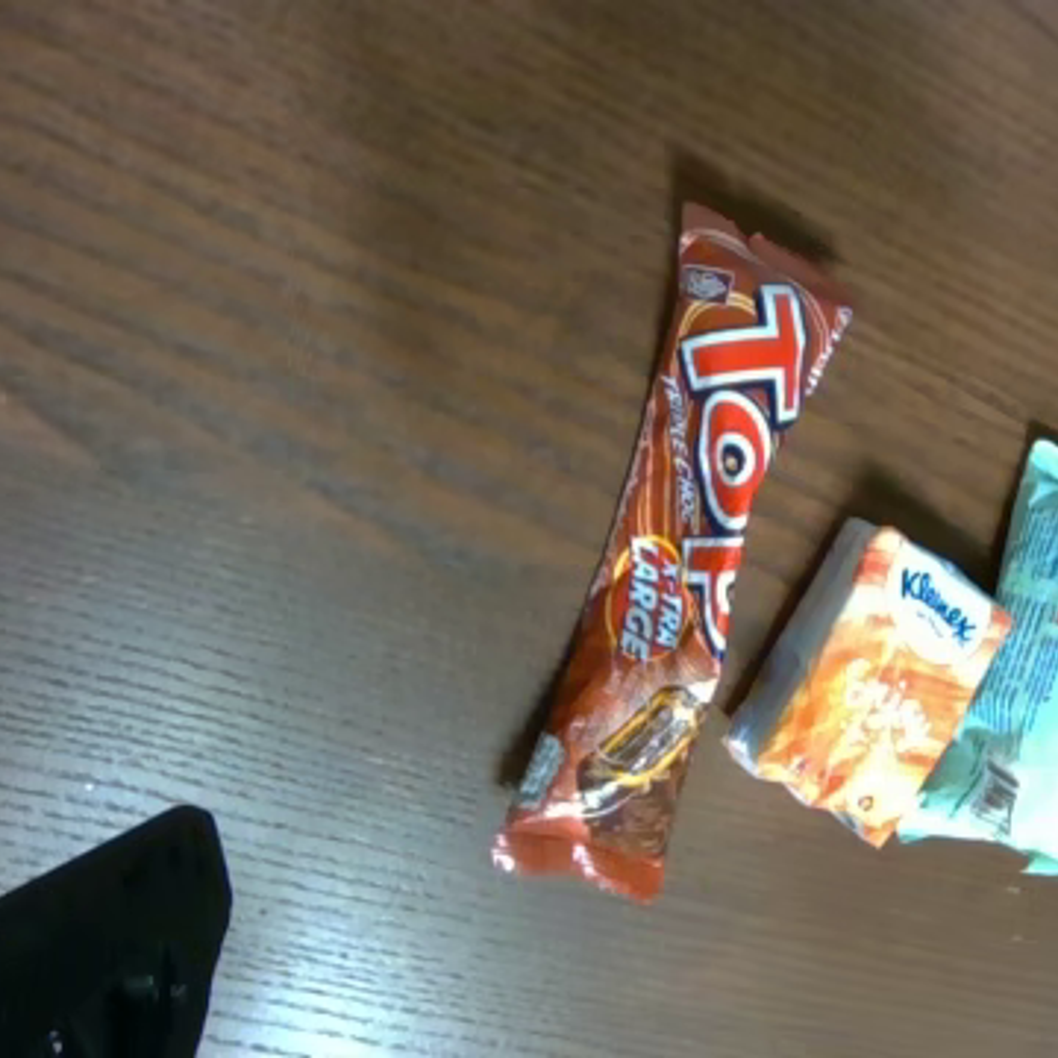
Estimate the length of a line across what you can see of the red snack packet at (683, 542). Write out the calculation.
Actual size ≈ 17.0 cm
Edges: (583, 878), (773, 244)
Size in pixels = √((773 − 583)² + (878 − 244)²) = 662 px
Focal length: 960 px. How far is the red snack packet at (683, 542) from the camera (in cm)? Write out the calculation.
Distance = focal length × actual size / size in pixels = 960 × 17.0 / 662 = 24.7 cm
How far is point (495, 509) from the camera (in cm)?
24.6
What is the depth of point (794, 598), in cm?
27.4
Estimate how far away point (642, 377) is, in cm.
25.2
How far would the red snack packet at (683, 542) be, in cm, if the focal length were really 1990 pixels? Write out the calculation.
Distance = focal length × actual size / size in pixels = 1990 × 17.0 / 662 = 51.1 cm
